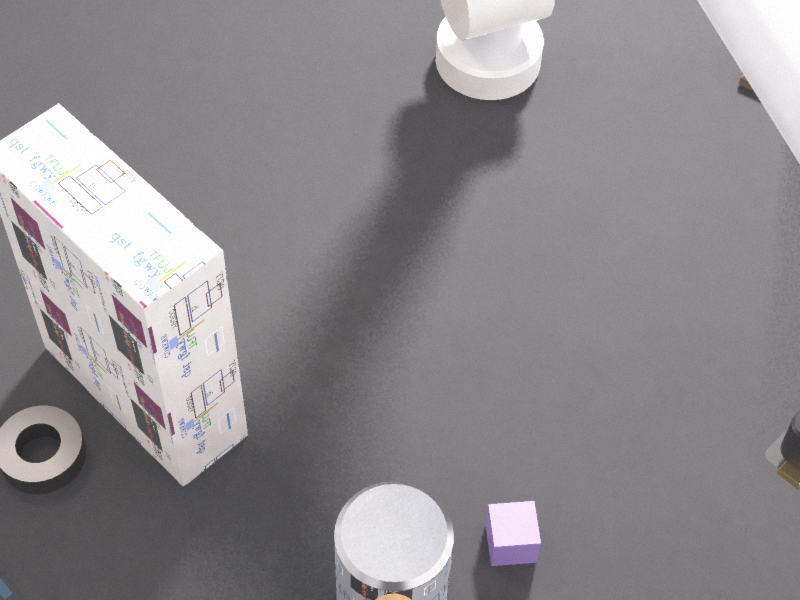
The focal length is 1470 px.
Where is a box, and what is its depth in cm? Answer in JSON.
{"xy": [124, 292], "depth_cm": 86.2}
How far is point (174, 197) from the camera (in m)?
1.188
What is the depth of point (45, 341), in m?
1.090
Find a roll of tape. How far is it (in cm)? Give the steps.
Position in the image: (47, 470)
Opposite edges: (42, 406), (42, 493)
Apparent size = 493 − 406 = 87 px
Real size ≈ 6.4 cm
Distance from the camera = focal length × real size / apparent size = 1470 × 6.4 / 87 = 108.1 cm
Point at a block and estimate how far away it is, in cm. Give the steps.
Position in the image: (512, 533)
Opposite edges: (510, 503), (515, 563)
Apparent size = √((515 − 510)² + (563 − 503)²) = 60 px
Real size ≈ 4.2 cm
Distance from the camera = focal length × real size / apparent size = 1470 × 4.2 / 60 = 102.9 cm
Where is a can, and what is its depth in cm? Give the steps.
Position in the image: (393, 544)
Opposite edges: (334, 540), (453, 540)
Apparent size = 453 − 334 = 119 px
Real size ≈ 7.3 cm
Distance from the camera = focal length × real size / apparent size = 1470 × 7.3 / 119 = 90.2 cm
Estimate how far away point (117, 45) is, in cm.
128.1
